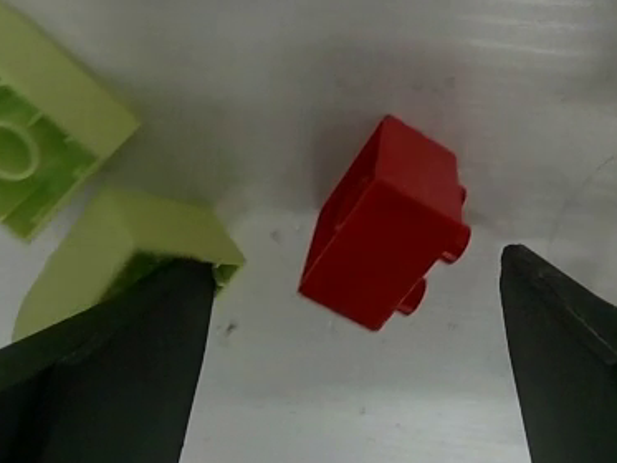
Q1. whats closer to the camera the spot at pixel (472, 455) or the spot at pixel (205, 252)
A1. the spot at pixel (205, 252)

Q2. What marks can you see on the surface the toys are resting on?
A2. The pale, slightly shiny surface has a few small dark specks and smudges.

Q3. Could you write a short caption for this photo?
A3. A red toy brick lies between two dark gripper fingers on a pale surface, with light green bricks off to the left.

Q4. quick check: the spot at pixel (204, 152) or the loose red lego at (384, 222) closer to cam?
A4. the loose red lego at (384, 222)

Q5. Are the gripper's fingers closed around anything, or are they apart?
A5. Apart, not gripping anything

Q6. Taking depth into account, what's the distance between the spot at pixel (472, 455) and the spot at pixel (381, 374) in cm?
A6. approx. 4.1cm

Q7. Can you estimate how far the loose red lego at (384, 222) is from the spot at pixel (204, 152) in cm?
A7. approx. 5.3cm

